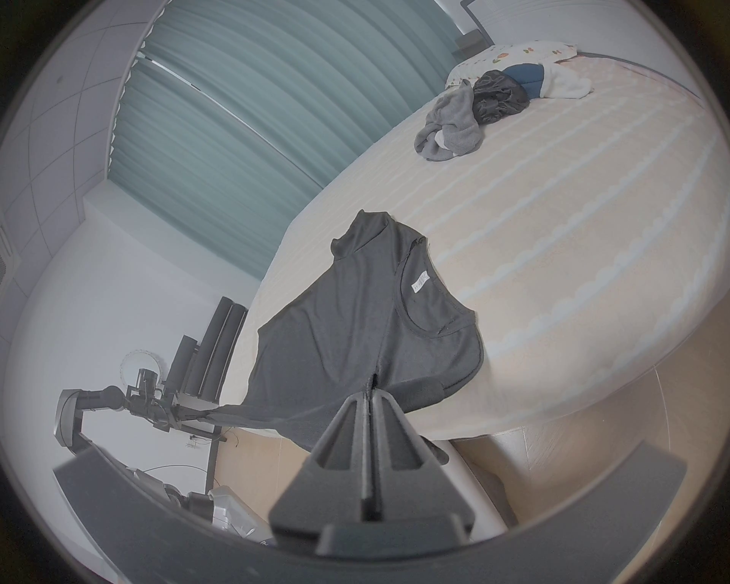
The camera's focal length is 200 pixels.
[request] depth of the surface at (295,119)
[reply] It's about 118.5 centimeters away.
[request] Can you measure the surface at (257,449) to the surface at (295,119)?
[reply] It comes to 247.7 centimeters.
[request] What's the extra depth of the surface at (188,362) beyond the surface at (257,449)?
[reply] Just about 47.5 centimeters.
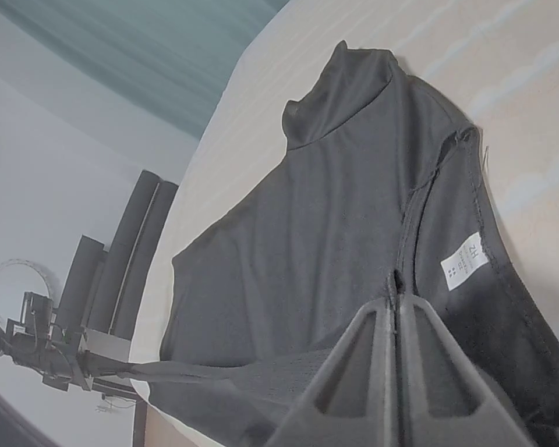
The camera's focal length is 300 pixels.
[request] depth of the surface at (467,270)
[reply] It's about 14.4 centimeters away.
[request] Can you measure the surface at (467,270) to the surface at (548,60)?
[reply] It comes to 15.0 centimeters.
